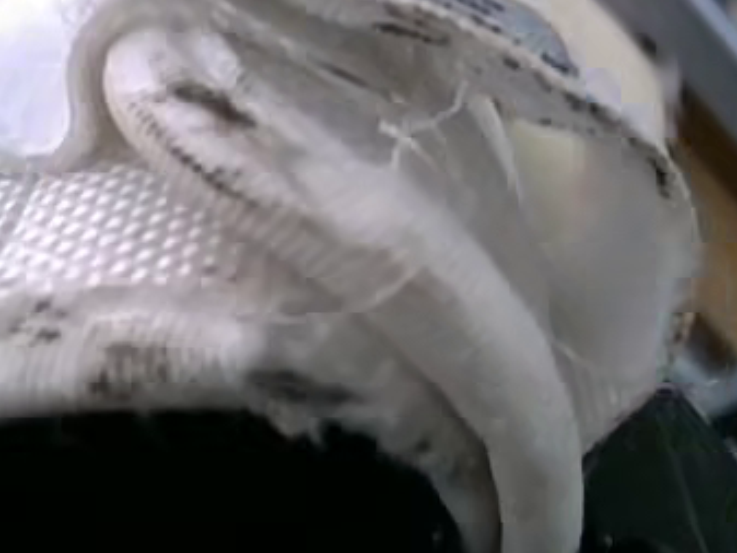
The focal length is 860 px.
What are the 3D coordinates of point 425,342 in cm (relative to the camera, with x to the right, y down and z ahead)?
(0.4, 0.4, 5.7)

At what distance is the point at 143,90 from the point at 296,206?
0.047 ft

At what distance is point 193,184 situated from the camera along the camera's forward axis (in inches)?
2.24

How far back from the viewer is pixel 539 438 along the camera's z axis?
59 millimetres

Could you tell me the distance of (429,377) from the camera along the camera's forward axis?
5.8 centimetres

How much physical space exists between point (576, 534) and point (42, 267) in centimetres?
4.1

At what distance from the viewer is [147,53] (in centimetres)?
5.9

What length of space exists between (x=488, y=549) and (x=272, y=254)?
0.083 ft

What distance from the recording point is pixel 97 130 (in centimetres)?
6.2

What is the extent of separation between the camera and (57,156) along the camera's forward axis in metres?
0.062

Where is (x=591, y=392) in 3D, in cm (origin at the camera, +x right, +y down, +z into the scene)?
(1.7, 0.9, 6.7)

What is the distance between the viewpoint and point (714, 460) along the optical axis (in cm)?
6.4

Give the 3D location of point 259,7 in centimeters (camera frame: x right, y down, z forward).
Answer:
(-0.7, -1.8, 5.6)

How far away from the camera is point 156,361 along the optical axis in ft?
0.182

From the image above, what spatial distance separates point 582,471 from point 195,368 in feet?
0.089

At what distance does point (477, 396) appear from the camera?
58 mm
